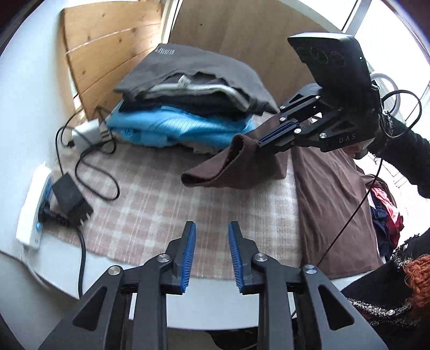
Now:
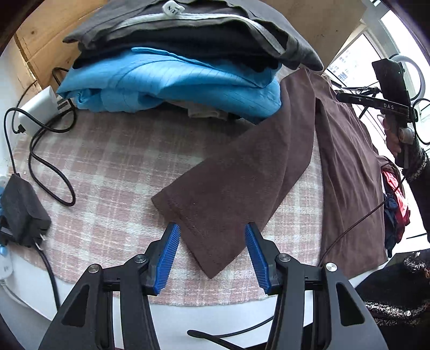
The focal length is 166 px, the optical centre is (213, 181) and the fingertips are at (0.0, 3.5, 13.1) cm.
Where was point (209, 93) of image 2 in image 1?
[207, 138]
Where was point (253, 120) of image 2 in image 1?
[234, 153]
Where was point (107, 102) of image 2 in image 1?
[144, 139]
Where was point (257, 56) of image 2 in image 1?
[232, 111]
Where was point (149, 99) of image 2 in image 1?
[170, 140]
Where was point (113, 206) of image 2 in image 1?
[144, 203]
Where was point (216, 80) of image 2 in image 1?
[210, 129]
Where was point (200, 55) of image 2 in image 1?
[200, 113]
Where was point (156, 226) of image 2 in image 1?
[172, 217]
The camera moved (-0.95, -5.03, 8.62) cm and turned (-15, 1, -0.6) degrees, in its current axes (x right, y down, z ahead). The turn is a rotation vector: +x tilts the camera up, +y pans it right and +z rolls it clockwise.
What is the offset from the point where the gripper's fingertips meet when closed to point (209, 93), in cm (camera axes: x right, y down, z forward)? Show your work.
Same point in image 1: (207, 138)
Lens distortion: too large to triangulate
Depth by eye ≈ 12.3 cm
Right of the camera ≈ -0.3 cm
Down from the camera ≈ -7.3 cm
Offset = (right, down, depth) - fingertips = (-0.3, -7.3, 12.3) - (0.0, 3.5, 13.1) = (-0.3, -10.8, -0.8) cm
Between the fingers? no
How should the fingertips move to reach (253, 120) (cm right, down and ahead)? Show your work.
Same point in image 1: (234, 153)
Lens distortion: small
Corrected for the turn = (234, 153) rotated by (15, -1, 0.6) degrees = (233, 105)
Shift in x = 233 - 253 = -20 px
Pixels from centre = 233 - 213 = 20 px
Depth = (focal length × move right - pixels from centre × move ahead) / shift = (166 × (-0.95) - 20 × 8.62) / (-20) = (-157.7 - 172.4) / (-20) = -330.1 / (-20) = 16.5 cm
Right of the camera ≈ 4.3 cm
Down from the camera ≈ -6.6 cm
Offset = (right, down, depth) - fingertips = (4.3, -6.6, 16.5) - (0.0, 3.5, 13.1) = (4.3, -10.1, 3.4) cm
Between the fingers? no
